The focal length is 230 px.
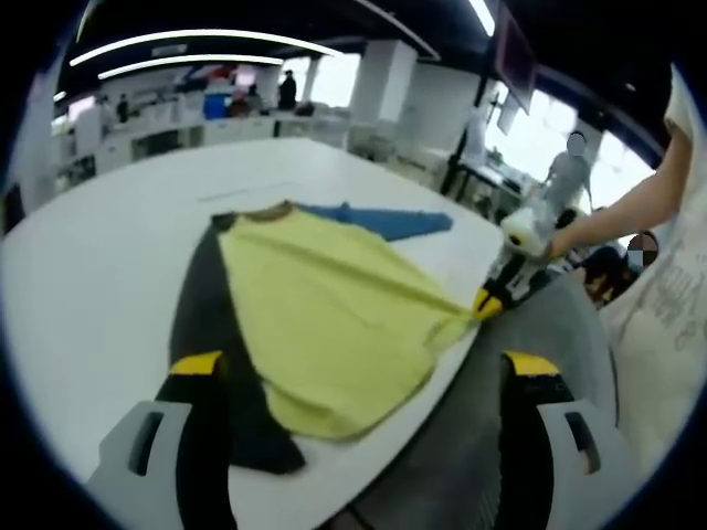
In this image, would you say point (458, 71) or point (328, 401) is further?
point (458, 71)

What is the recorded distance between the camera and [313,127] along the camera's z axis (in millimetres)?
2063

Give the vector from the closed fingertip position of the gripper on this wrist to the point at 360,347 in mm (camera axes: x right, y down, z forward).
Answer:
(1, 50, 125)

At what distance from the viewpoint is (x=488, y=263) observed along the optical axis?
0.489 meters

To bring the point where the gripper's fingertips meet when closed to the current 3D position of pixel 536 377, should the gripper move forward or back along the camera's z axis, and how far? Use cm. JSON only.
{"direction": "back", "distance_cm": 5.4}

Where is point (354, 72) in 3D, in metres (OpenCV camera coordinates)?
(-0.214, -4.716, 4.628)

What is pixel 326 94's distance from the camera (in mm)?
5334

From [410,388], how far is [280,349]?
0.142 m

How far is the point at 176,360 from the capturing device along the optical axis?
0.161 metres

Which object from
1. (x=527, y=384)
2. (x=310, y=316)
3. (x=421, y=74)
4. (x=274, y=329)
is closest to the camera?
(x=527, y=384)

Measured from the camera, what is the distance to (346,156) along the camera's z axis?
973mm

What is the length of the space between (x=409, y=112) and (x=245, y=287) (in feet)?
18.015

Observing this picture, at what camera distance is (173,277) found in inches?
9.91

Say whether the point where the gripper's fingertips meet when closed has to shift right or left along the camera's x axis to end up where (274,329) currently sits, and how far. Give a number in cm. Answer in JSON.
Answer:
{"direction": "left", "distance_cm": 9.4}

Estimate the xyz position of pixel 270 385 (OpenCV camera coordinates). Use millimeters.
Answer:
(-87, 121, 184)

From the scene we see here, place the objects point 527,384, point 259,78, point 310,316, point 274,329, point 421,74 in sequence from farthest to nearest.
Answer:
point 259,78, point 421,74, point 310,316, point 274,329, point 527,384

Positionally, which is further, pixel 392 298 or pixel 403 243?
pixel 403 243

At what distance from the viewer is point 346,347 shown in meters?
0.243

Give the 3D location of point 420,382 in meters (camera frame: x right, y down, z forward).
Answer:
(0.064, 0.139, 0.229)

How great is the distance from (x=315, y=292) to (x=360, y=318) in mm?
69

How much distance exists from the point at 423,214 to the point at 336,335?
17.87 inches

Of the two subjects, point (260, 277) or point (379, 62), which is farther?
point (379, 62)

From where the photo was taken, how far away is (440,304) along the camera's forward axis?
1.097 feet

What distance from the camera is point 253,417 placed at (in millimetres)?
150

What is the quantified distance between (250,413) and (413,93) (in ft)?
18.765

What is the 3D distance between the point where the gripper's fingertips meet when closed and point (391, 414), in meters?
0.130

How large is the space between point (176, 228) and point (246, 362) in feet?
1.043
